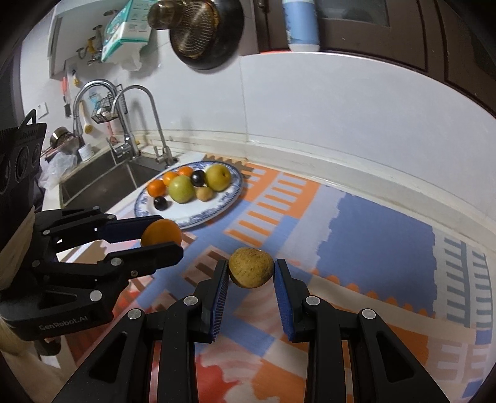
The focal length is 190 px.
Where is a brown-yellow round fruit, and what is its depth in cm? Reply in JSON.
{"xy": [251, 268], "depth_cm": 10.7}
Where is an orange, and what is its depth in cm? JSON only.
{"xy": [161, 232], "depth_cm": 12.4}
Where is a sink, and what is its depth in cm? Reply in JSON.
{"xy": [102, 183], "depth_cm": 51.1}
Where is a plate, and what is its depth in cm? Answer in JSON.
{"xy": [217, 211], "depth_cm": 28.6}
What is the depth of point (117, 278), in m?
0.081
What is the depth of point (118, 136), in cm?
83.9
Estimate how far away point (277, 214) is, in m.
0.290
